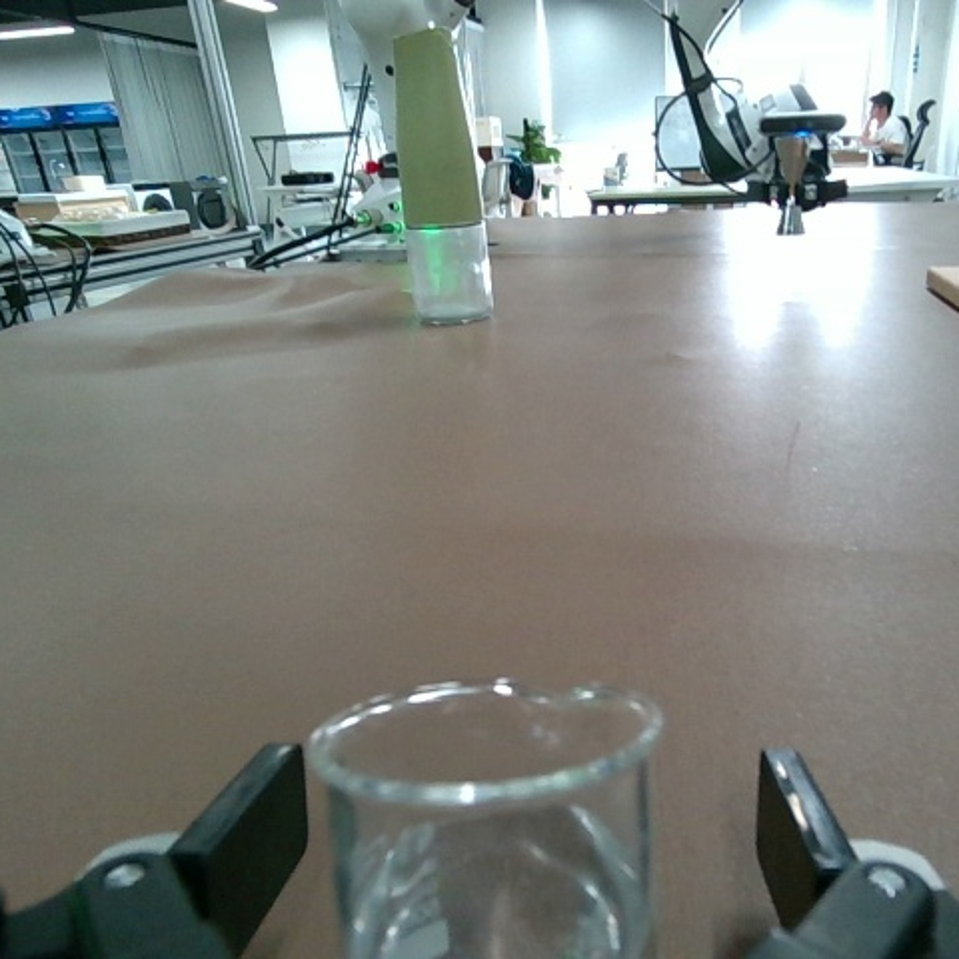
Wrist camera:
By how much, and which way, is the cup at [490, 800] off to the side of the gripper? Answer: 0.011 m to the left
